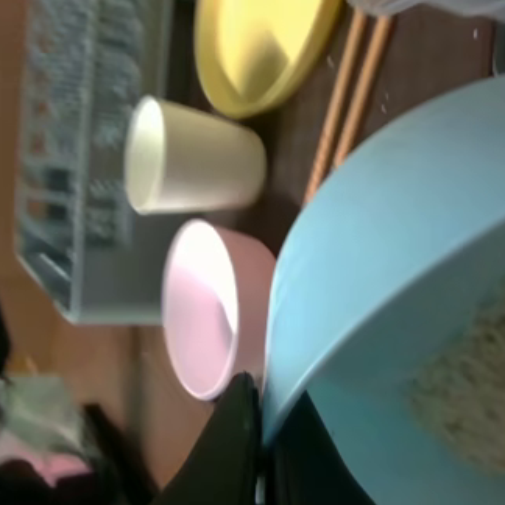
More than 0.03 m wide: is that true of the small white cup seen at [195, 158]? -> Yes.
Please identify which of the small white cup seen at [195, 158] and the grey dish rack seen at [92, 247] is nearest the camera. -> That would be the small white cup.
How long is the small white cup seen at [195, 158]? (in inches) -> It's about 4.1 in long.
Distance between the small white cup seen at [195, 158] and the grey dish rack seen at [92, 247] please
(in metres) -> 0.178 m
